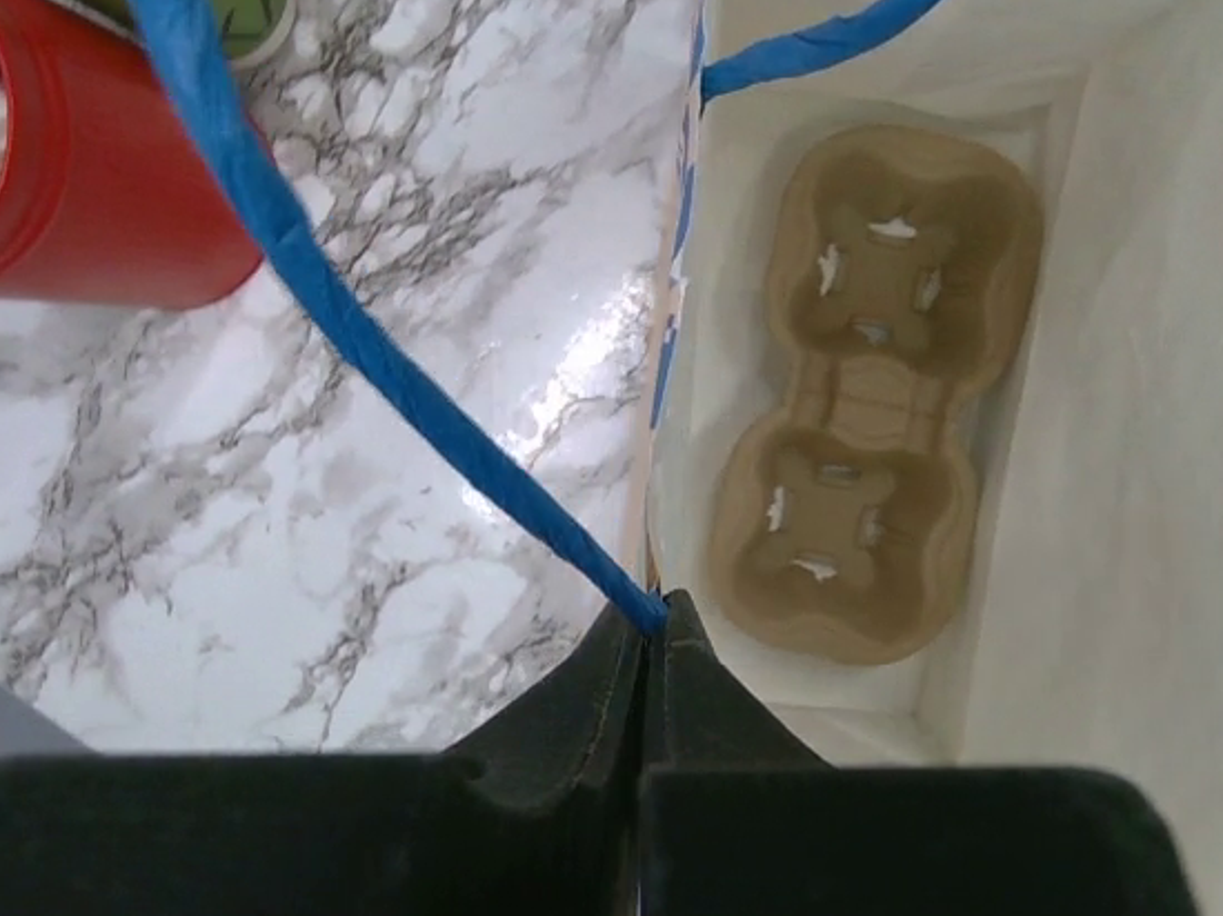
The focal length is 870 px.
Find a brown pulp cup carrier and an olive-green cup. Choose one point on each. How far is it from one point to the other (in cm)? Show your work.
Brown pulp cup carrier: at (899, 285), depth ≈ 35.4 cm
Olive-green cup: at (256, 18), depth ≈ 34.6 cm
Difference in the image plane ≈ 28.0 cm
Depth difference = 35.4 - 34.6 = 0.8 cm
Straight-line distance = √(difference in the image plane² + depth difference²) = √(28.0² + 0.8²) = 28.0 cm
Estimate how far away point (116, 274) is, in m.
0.318
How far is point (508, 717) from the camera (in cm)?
9.1
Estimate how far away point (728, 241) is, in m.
0.370
